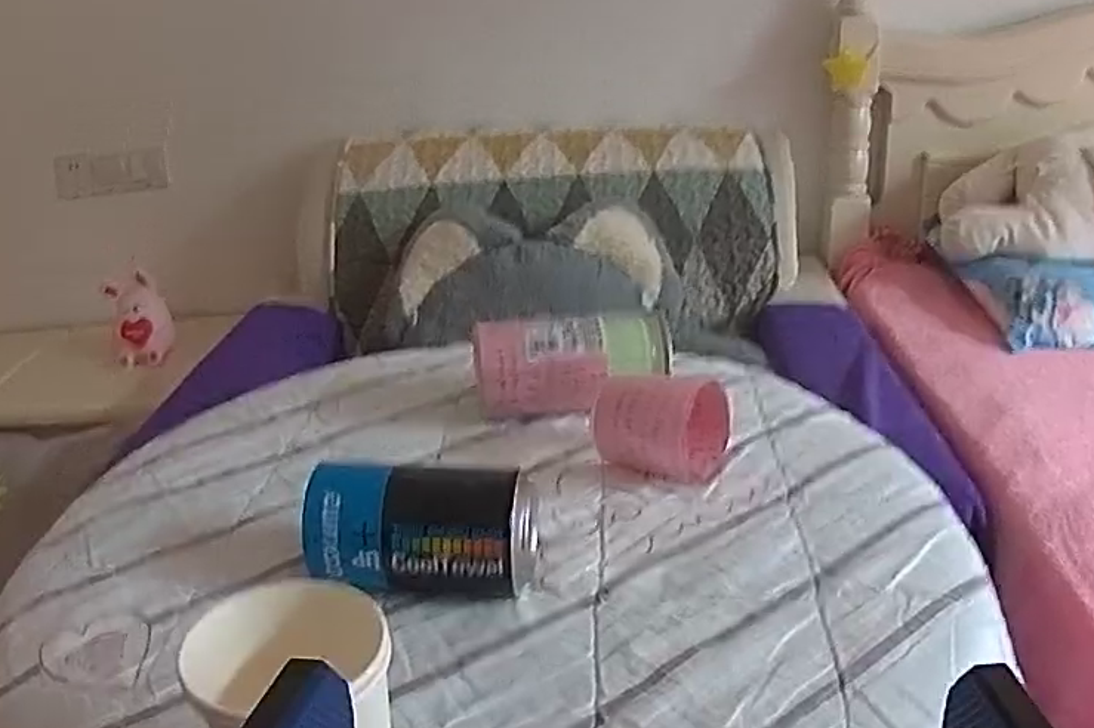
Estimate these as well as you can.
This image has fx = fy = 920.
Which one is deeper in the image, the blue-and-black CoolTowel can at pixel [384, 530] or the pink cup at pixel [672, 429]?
The pink cup.

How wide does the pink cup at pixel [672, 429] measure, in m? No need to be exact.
0.06 metres

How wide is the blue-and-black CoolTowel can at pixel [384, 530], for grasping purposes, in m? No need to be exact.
0.06 metres or so.

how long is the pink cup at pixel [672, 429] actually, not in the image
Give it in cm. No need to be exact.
Maybe 9 centimetres.

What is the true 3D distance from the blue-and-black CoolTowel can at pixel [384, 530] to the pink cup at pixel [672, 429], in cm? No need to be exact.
Best guess: 18 centimetres.

